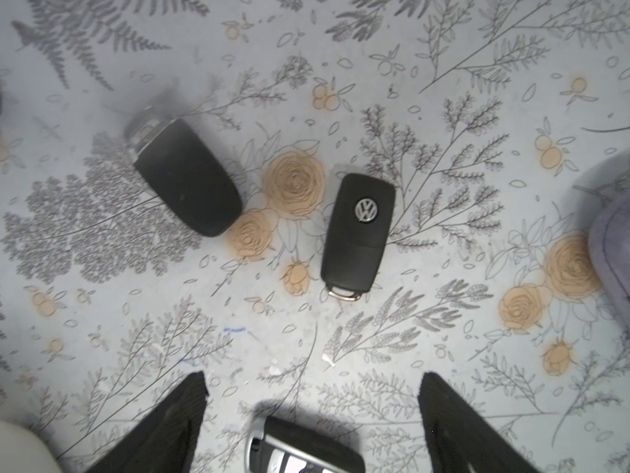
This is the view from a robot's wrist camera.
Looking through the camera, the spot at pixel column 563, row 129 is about 163 millimetres away.
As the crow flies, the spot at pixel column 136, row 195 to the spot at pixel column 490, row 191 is 222 millimetres.
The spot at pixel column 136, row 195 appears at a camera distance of 168 millimetres.
